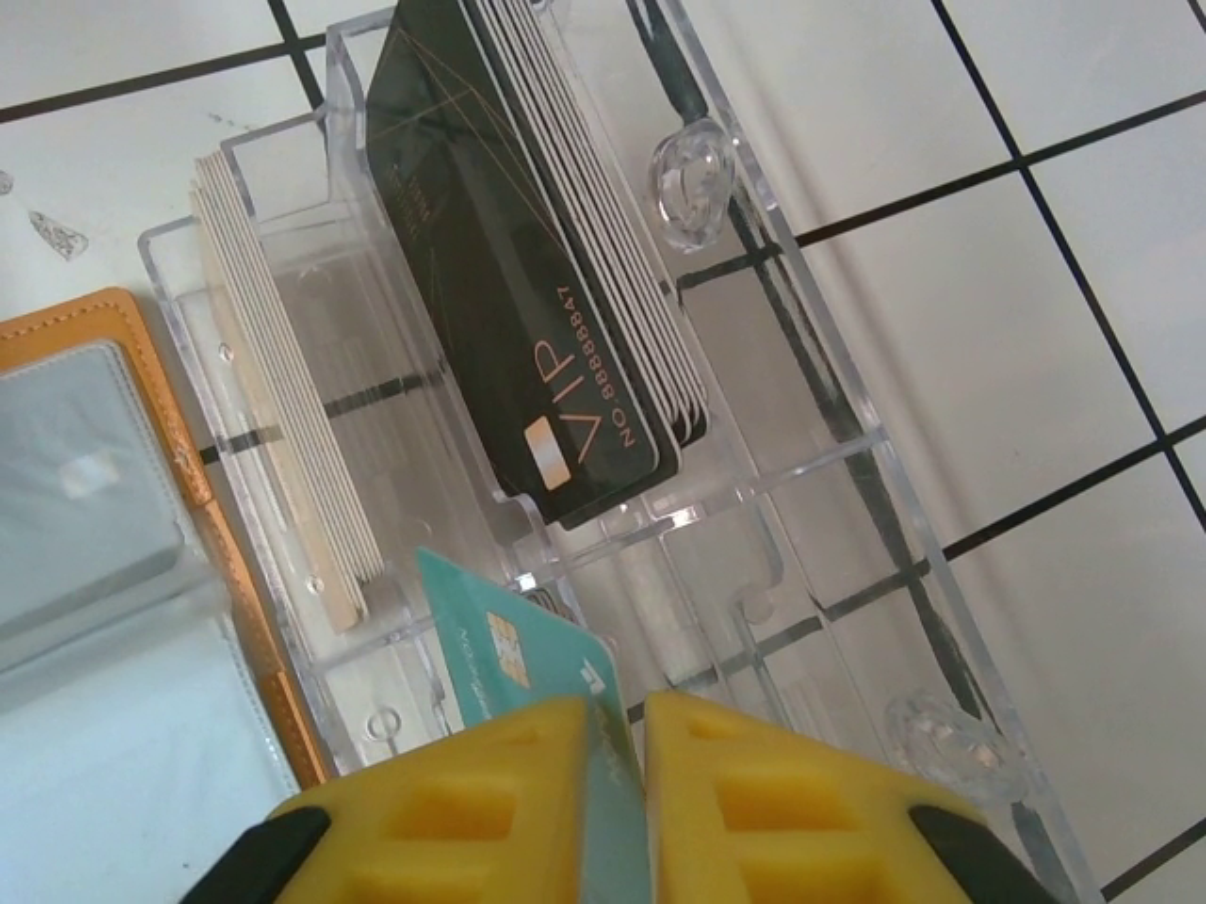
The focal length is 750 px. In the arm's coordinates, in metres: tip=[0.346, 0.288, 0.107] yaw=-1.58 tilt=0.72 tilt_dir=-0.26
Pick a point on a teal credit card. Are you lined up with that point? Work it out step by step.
Teal credit card: pixel (509, 652)
Where the gripper would land if lowered straight down: (619, 734)
Gap right in the picture: about -0.013 m
Gap up in the picture: about 0.010 m
Picture right, in the arm's axes = (cos(yaw), sin(yaw)) = (cos(-1.58), sin(-1.58)) = (-0.009, -1.000)
Picture up, in the arm's axes = (-sin(yaw), cos(yaw)) = (1.000, -0.009)
Move = gap right * picture right + gap up * picture up = -0.013 * (-0.009, -1.000) + 0.010 * (1.000, -0.009) = (0.010, 0.013) m
New position = tip + move = (0.346, 0.288) + (0.010, 0.013) = (0.356, 0.301) m
Length of the move = sqrt(0.010^2 + 0.013^2) = 0.016 m
Lined up (within 0.02 m)? 0.016 < 0.02, so yes
